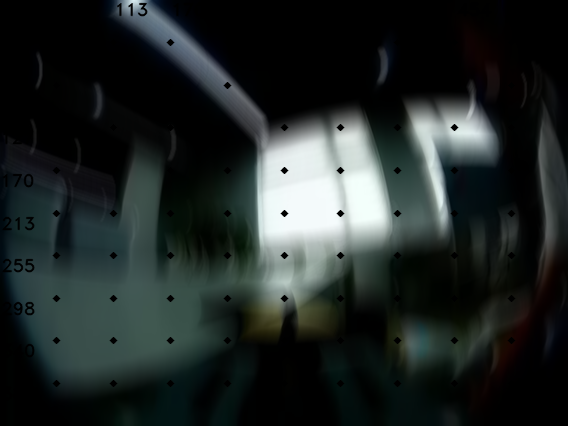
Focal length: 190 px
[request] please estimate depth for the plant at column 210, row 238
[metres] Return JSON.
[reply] {"result_m": 0.86}
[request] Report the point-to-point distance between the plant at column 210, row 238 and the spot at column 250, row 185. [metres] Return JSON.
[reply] {"result_m": 2.04}
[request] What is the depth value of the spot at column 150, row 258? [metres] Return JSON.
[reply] {"result_m": 2.38}
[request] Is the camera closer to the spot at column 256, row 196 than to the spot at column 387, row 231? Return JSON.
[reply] {"result": false}
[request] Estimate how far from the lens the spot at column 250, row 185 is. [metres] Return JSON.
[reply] {"result_m": 2.81}
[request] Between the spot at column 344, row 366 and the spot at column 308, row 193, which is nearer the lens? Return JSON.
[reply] {"result": "spot at column 344, row 366"}
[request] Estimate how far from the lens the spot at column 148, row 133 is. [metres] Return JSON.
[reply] {"result_m": 2.18}
